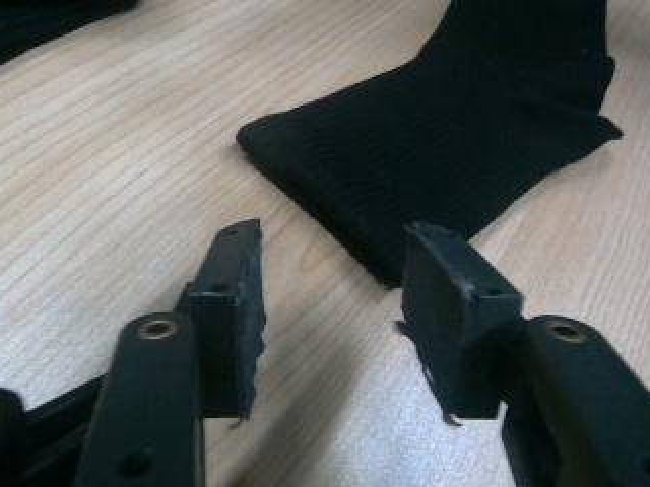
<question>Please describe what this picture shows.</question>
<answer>A dark two-fingered gripper is open in front of a black sock lying flat on a light wood-grain surface, with another piece of black material at the top left.</answer>
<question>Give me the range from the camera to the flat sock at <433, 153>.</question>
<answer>16.3 centimeters</answer>
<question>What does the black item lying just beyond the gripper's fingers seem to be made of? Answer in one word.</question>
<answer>Fabric</answer>
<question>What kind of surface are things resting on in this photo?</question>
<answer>They are resting on a pale surface with a wood-grain pattern.</answer>
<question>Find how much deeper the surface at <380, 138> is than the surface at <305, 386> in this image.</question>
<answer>4.7 centimeters</answer>
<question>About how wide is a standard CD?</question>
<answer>A standard CD is about 12 centimetres across.</answer>
